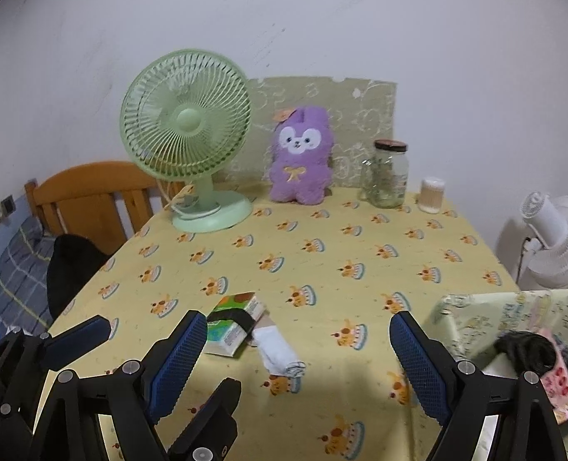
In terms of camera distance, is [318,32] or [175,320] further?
[318,32]

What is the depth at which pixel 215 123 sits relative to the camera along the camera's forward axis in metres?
0.368

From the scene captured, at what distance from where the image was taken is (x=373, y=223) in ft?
1.564

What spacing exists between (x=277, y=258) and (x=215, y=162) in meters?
0.195

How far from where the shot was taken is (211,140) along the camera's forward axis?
383 millimetres

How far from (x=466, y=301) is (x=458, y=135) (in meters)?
0.579

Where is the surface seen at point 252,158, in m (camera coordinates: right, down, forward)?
(-0.084, -0.187, 0.651)

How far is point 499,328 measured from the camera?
157mm

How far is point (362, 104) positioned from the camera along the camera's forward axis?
0.545 meters

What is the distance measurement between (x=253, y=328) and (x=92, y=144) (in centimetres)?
85.5

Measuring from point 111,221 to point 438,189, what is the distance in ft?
3.314

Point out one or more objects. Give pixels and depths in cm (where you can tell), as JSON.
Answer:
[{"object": "fabric bin", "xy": [520, 312]}, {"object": "green fan", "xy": [187, 133], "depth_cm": 34.7}]

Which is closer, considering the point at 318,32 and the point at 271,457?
the point at 271,457

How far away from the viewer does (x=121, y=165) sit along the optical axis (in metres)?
0.666

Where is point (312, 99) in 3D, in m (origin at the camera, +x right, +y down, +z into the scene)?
(0.065, -0.315, 0.558)

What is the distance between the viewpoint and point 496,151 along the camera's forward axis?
1.698 ft

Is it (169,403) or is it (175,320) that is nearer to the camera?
(169,403)

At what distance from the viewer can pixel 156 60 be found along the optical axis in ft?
0.943
